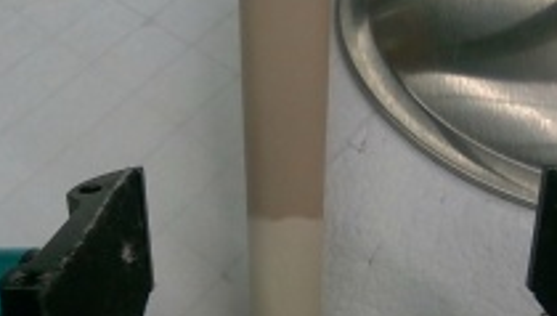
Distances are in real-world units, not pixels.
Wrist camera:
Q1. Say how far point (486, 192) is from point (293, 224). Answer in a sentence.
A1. That's roughly 5.1cm.

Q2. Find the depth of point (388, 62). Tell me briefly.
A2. Approximately 16.1cm.

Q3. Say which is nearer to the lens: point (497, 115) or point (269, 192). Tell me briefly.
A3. Point (269, 192), by the look of it.

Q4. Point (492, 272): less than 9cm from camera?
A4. No.

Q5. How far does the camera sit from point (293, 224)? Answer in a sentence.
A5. I'd say 12.2cm.

